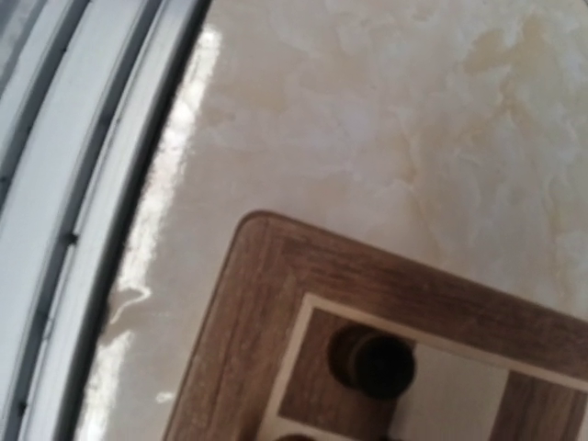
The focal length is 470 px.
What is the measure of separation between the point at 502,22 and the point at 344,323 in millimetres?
144

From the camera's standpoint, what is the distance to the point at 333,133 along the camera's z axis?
0.162 m

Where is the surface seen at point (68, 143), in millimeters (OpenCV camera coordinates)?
(-77, -27, 154)

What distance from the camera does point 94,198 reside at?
0.497 feet

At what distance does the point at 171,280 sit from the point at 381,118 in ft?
0.301

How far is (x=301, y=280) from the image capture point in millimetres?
126

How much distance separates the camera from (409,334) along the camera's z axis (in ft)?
0.408

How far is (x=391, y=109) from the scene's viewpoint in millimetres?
165

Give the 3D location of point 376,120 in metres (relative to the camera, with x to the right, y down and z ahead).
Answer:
(0.031, -0.036, 0.164)

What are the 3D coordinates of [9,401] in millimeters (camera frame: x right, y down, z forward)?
(-93, 60, 136)

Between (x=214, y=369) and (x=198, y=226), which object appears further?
(x=198, y=226)

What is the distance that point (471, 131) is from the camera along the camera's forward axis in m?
0.166

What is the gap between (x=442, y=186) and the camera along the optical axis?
161 millimetres

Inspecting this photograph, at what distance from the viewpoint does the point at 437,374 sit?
12.3 cm

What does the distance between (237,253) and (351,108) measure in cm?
7.2

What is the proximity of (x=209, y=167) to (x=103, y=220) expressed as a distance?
4.0 centimetres

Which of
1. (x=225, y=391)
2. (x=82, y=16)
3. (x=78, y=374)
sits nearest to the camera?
(x=225, y=391)

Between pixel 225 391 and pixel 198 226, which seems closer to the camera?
pixel 225 391

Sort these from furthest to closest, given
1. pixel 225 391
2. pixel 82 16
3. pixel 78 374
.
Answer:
pixel 82 16, pixel 78 374, pixel 225 391

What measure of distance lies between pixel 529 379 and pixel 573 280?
0.055 meters

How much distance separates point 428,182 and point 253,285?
75 mm

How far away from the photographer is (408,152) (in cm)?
16.2
